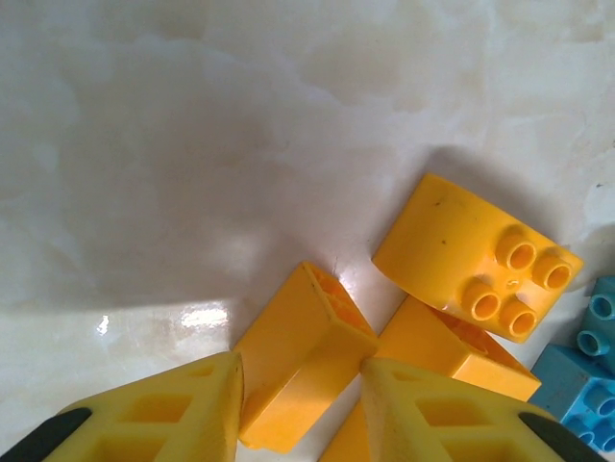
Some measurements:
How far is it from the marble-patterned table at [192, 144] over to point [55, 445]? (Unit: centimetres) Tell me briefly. The segment joining the marble-patterned table at [192, 144] and point [55, 445] has a length of 6.6 cm.
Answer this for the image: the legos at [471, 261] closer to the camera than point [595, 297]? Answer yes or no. Yes.
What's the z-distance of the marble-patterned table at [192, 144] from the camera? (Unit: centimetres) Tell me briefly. From the lens, the marble-patterned table at [192, 144] is about 9.3 cm away.
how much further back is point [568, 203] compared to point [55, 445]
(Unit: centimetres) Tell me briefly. Relative to the camera, point [568, 203] is deeper than point [55, 445] by 7.1 cm.
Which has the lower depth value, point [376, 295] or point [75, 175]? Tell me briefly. Weighing point [376, 295] against point [75, 175] for camera distance, the nearer is point [75, 175].
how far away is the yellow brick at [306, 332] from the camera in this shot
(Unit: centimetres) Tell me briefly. The distance from the camera to the yellow brick at [306, 332] is 9.0 cm.
